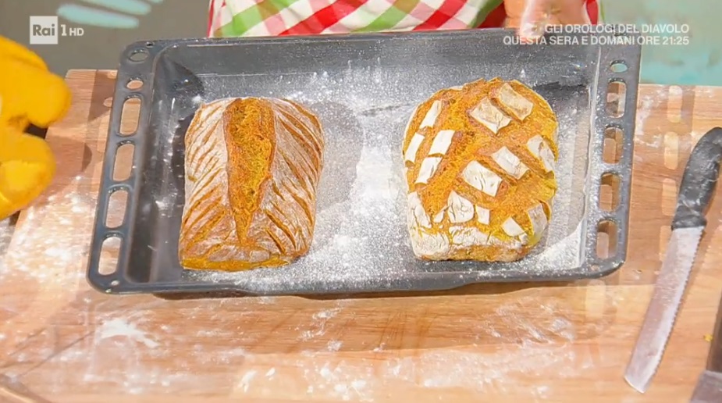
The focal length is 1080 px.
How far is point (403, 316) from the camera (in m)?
0.89
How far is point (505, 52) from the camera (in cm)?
96.8
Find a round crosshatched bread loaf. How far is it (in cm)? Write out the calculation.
Pixel: (479, 172)
Opposite edges: (460, 259), (501, 80)
Size in the image = √((501 - 460)² + (259 - 80)²) = 184 px
True size ≈ 15.5 cm
Distance = focal length × true size / size in the image = 1080 × 15.5 / 184 = 91.0 cm
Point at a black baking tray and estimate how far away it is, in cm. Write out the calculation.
Pixel: (364, 154)
Opposite edges: (103, 169), (630, 138)
Size in the image = √((630 - 103)² + (169 - 138)²) = 528 px
True size ≈ 46.9 cm
Distance = focal length × true size / size in the image = 1080 × 46.9 / 528 = 95.9 cm
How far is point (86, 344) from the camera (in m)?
0.88
